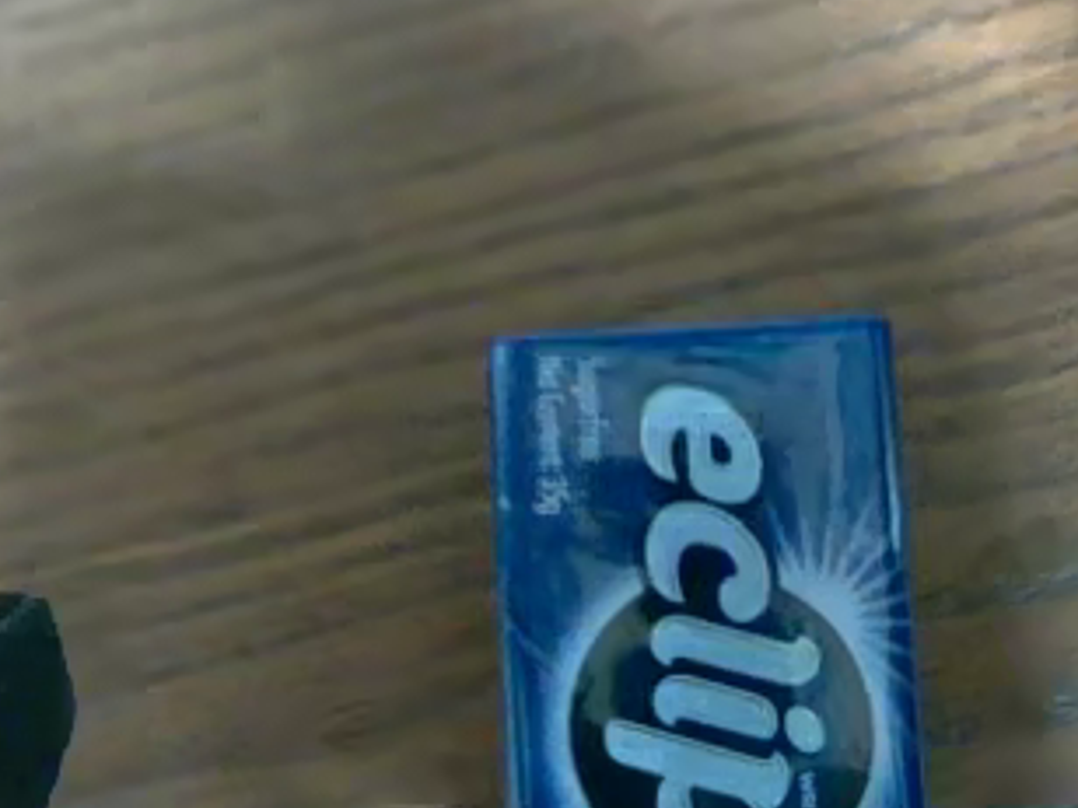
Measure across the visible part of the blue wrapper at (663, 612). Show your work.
Real size ≈ 3.6 cm
Endpoints: (504, 621), (909, 600)
Size in pixels = sqrt((909 - 504)^2 + (621 - 600)^2) = 406 px
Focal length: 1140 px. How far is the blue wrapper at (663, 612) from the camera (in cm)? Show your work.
Depth = focal length * real size / size in pixels = 1140 * 3.6 / 406 = 10.1 cm
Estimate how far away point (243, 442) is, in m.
0.129
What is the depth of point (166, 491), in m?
0.129
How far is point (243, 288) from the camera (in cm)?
13.3
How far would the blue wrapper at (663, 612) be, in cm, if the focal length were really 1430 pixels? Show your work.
Depth = focal length * real size / size in pixels = 1430 * 3.6 / 406 = 12.7 cm
